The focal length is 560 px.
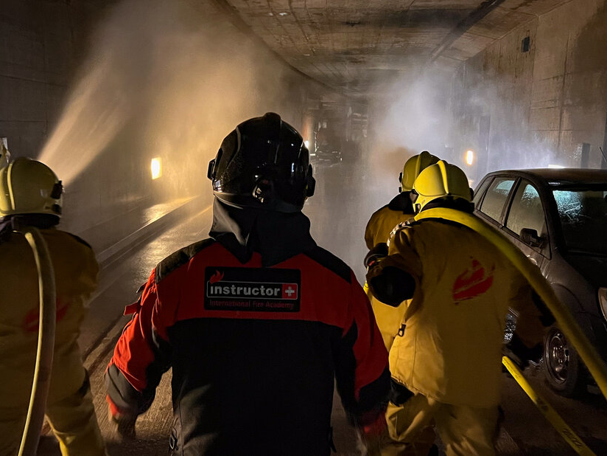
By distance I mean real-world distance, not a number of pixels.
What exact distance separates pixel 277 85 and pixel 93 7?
50.7 ft

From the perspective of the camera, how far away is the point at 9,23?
283 inches

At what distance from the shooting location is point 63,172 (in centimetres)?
913

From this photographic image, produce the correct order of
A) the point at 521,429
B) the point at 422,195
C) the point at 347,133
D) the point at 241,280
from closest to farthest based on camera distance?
1. the point at 241,280
2. the point at 422,195
3. the point at 521,429
4. the point at 347,133

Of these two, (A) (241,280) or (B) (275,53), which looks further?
(B) (275,53)

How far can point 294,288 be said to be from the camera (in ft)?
5.42

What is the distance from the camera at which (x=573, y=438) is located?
344 cm

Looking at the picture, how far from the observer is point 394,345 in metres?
3.00

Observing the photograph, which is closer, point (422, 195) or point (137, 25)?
point (422, 195)

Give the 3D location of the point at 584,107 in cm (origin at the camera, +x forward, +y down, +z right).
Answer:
(1048, -218, 506)

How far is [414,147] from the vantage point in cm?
2732

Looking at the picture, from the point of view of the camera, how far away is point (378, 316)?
3213 millimetres

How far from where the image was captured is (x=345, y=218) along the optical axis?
12.7 m

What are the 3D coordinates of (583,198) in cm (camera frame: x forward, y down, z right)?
(530, -27, 255)

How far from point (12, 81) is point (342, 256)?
5410 millimetres

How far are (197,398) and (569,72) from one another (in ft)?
37.7

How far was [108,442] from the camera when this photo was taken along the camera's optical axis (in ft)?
12.0

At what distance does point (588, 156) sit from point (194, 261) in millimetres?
10236

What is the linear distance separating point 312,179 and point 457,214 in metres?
1.15

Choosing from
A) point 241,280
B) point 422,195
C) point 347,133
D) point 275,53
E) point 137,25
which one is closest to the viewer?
point 241,280

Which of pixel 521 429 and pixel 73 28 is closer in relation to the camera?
pixel 521 429

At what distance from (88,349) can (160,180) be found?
34.0 feet

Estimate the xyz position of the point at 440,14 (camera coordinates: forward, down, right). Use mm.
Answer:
(13600, -5088, 3242)
